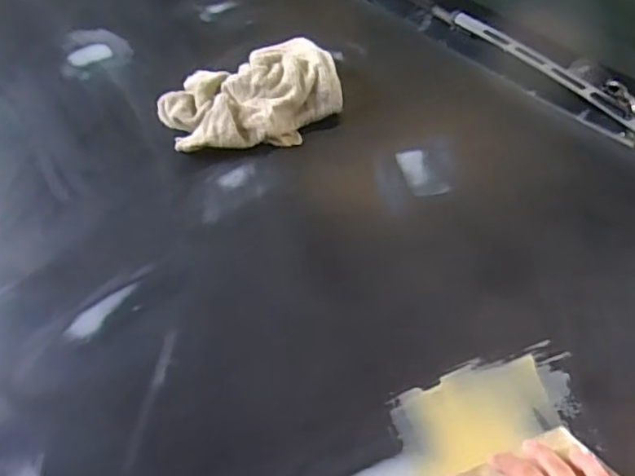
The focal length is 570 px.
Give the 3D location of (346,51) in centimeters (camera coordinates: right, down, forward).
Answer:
(4.3, -28.1, 86.5)

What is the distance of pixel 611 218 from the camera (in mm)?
700

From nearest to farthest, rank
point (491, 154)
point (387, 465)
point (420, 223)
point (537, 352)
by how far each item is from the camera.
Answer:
point (387, 465)
point (537, 352)
point (420, 223)
point (491, 154)

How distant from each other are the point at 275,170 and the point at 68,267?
0.266 m

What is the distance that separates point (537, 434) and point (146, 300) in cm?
41.6

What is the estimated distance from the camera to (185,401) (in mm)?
560

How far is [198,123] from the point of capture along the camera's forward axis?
2.360 ft

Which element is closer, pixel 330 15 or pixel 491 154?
pixel 491 154

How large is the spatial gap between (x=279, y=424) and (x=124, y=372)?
168 millimetres

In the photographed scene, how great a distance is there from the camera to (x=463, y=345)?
0.593 meters

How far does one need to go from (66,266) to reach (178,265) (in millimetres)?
128

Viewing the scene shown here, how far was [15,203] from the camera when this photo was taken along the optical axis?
27.22 inches

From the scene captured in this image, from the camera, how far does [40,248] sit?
65.8cm

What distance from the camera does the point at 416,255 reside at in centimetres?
64.3

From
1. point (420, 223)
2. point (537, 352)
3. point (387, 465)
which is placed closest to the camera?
point (387, 465)

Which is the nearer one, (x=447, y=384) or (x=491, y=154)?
(x=447, y=384)

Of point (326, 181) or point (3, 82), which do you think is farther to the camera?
point (3, 82)

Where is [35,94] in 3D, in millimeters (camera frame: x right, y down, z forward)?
(-396, -201, 804)

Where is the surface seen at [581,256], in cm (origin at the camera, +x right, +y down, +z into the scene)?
(30.3, 2.1, 65.7)

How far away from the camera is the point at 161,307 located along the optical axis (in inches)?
24.00

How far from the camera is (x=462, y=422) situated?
1.797 feet

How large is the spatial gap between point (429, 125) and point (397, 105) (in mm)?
62

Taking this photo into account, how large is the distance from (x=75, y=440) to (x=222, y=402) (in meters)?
0.146
